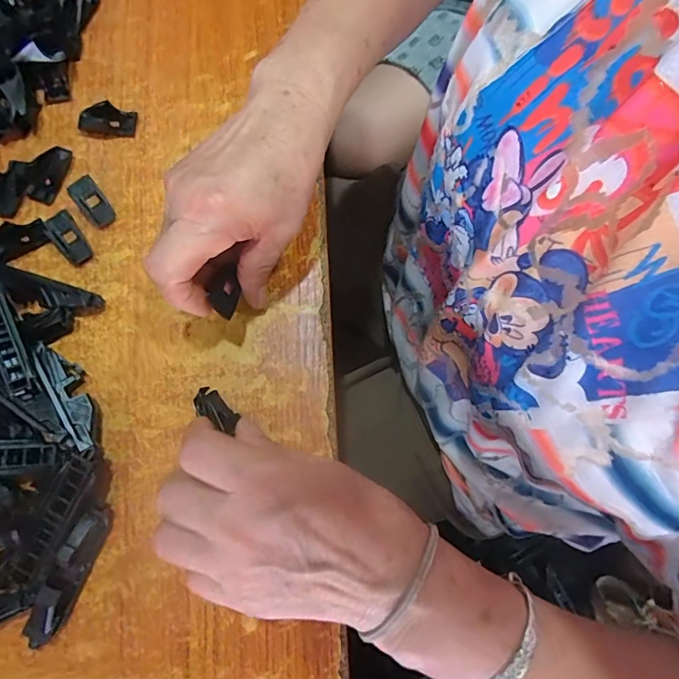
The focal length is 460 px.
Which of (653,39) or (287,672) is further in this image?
(287,672)

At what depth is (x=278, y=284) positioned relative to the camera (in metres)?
0.310

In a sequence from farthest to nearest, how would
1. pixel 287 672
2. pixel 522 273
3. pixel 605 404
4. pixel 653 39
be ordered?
pixel 287 672
pixel 522 273
pixel 605 404
pixel 653 39

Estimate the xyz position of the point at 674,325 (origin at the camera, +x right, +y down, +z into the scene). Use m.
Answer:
(0.127, -0.005, 0.176)

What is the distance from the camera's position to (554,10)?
18.9 cm

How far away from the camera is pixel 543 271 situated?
22.1 cm

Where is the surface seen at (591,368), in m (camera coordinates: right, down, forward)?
(0.112, 0.013, 0.205)

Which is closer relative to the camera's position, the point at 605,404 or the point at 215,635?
the point at 605,404

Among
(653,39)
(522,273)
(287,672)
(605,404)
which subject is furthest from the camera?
(287,672)

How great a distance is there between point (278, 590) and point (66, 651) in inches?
6.08

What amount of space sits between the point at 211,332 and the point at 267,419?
0.069m

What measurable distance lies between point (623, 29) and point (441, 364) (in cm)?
22.3

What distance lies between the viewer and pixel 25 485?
10.94 inches

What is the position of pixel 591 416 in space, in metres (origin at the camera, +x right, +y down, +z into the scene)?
(0.115, 0.035, 0.212)

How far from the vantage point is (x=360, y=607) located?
0.695 feet

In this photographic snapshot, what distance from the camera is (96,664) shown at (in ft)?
0.862

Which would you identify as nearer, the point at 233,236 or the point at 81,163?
the point at 233,236

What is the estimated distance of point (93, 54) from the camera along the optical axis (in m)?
0.356

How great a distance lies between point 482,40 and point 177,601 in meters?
0.339

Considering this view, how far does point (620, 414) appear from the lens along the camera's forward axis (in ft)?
0.654

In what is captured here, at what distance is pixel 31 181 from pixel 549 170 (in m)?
0.335

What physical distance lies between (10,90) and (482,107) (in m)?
0.321

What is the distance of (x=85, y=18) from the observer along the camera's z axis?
0.358m
